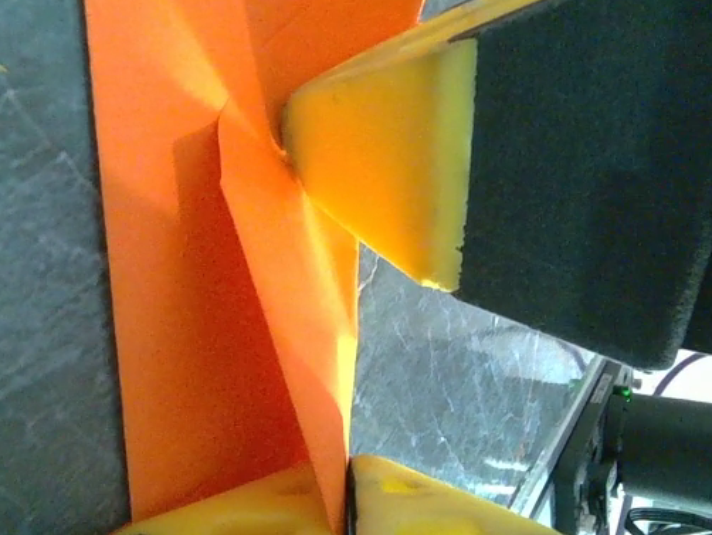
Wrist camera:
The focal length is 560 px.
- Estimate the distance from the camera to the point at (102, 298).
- 69 millimeters
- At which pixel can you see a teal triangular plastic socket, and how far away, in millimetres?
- teal triangular plastic socket not visible
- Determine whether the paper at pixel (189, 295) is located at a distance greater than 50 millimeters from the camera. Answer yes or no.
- yes
